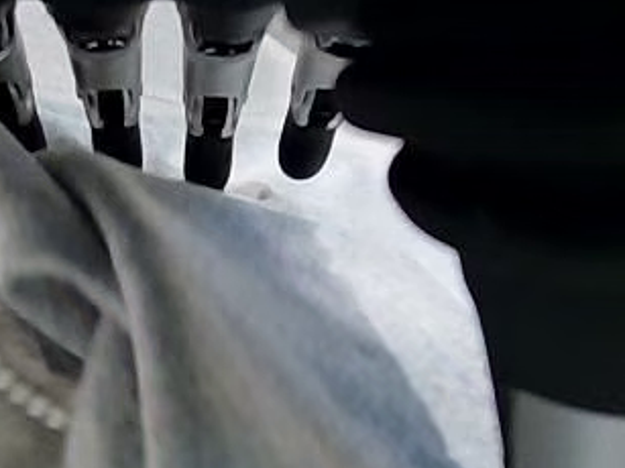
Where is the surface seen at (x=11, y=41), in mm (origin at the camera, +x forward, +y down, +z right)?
(115, -35, -55)

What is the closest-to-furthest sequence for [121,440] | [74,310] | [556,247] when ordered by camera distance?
[556,247], [121,440], [74,310]

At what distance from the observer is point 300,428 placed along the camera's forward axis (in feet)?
0.33

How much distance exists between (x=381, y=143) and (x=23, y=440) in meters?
0.17

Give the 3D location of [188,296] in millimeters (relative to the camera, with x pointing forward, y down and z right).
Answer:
(107, 10, -21)

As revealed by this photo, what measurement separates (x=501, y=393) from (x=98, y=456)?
0.183ft

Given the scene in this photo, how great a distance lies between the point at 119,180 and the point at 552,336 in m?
0.09

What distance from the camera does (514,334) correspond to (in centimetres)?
7.3

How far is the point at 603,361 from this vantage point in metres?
0.07

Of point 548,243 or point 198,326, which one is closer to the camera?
point 548,243

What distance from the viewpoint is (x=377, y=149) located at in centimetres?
23.7

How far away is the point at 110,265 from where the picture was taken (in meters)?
0.11

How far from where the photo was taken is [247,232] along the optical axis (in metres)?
0.13

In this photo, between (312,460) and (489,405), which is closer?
(312,460)

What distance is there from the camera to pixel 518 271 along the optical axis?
6.6 cm

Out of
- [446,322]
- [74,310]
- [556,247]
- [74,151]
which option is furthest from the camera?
[446,322]

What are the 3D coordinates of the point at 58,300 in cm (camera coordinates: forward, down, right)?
(11.0, 1.2, -4.6)

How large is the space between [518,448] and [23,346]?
81 mm

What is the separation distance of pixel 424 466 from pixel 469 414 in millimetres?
23

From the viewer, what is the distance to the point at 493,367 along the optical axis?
8.0 cm

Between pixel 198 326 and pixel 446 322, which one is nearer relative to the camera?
pixel 198 326

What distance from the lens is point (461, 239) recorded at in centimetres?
6.8
